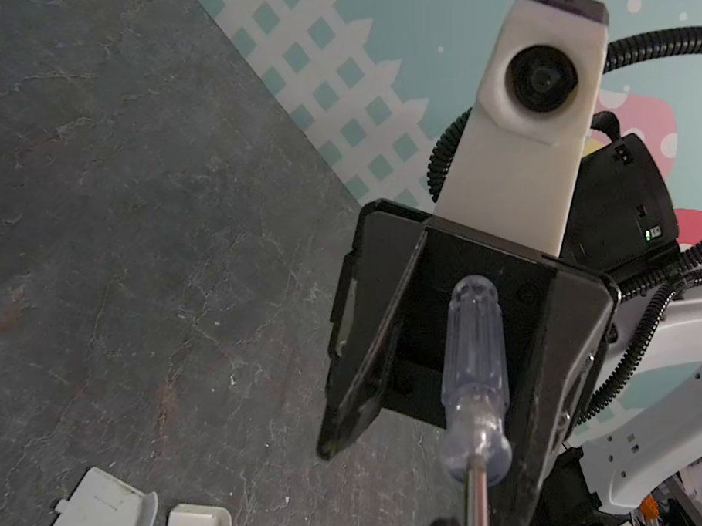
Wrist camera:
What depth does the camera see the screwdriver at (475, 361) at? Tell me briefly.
Close to 0.128 m.
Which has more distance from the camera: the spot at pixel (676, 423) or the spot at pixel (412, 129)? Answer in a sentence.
The spot at pixel (412, 129) lies farther out.
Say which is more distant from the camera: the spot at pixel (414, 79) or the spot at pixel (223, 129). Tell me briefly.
The spot at pixel (414, 79), by depth.
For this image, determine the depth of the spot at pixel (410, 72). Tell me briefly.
Roughly 0.709 m.
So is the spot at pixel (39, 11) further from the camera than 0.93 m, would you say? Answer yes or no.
No.
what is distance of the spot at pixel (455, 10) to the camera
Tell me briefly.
About 0.660 m from the camera.
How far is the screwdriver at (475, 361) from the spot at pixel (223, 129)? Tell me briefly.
Around 0.531 m.
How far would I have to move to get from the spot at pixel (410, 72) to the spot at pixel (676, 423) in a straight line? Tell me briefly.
approx 0.524 m
